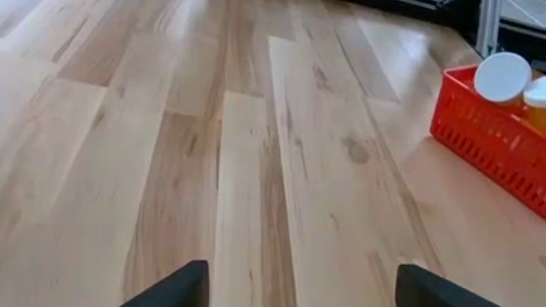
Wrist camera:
Q1. Approach-axis distance from fingertips to the basket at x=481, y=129, please.
A1. Around 0.263 m

Q2. how far sideways is the basket from the tool tip
A2. Right: 0.162 m

